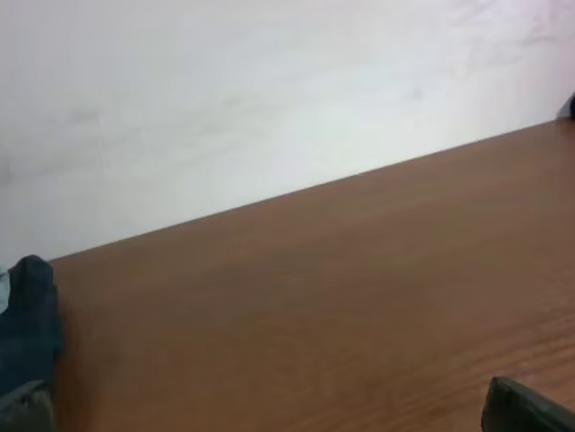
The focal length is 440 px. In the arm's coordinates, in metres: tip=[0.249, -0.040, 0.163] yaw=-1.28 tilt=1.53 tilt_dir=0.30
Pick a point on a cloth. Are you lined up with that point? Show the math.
Cloth: pixel (6, 359)
Where the gripper would land if lowered vertically: below the image
Error right in the image ≈ -0.193 m
Error up in the image ≈ 0.147 m
Image right, in the arm's axes = (cos(yaw), sin(yaw)) = (cos(-1.28), sin(-1.28)) = (0.287, -0.958)
Image up, in the arm's axes = (-sin(yaw), cos(yaw)) = (0.958, 0.287)
Move = error right × image right + error up × image up = -0.193 × (0.287, -0.958) + 0.147 × (0.958, 0.287) = (0.085, 0.227) m
Goal = tip + move = (0.249, -0.040) + (0.085, 0.227) = (0.334, 0.187) m
Distance to move = √(0.085² + 0.227²) = 0.242 m
Lined up (within 0.02 m)? 0.242 ≥ 0.02, so no
